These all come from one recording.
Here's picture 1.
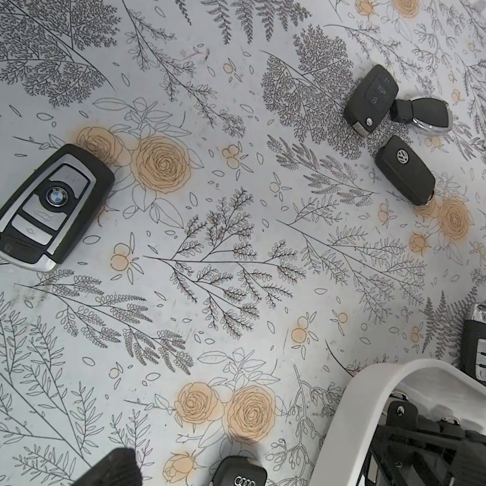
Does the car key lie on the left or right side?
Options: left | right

right

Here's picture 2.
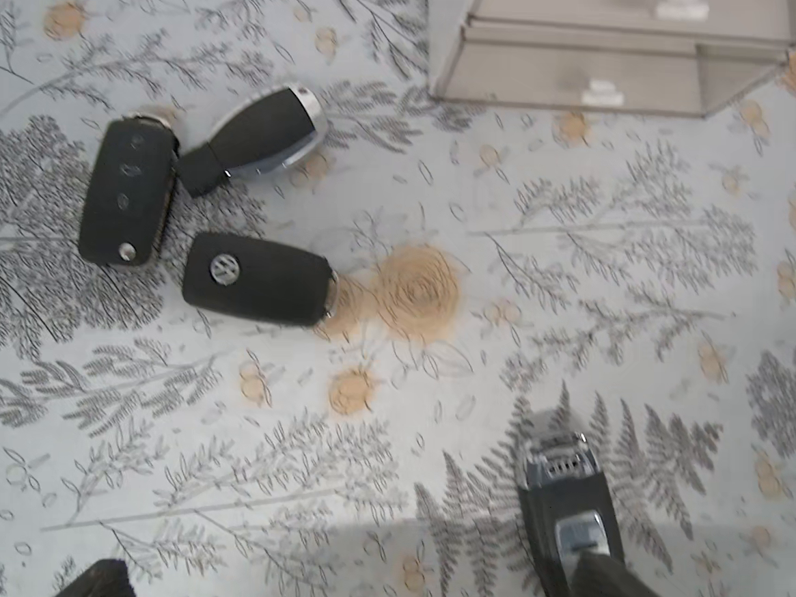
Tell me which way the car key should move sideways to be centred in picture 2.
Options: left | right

right

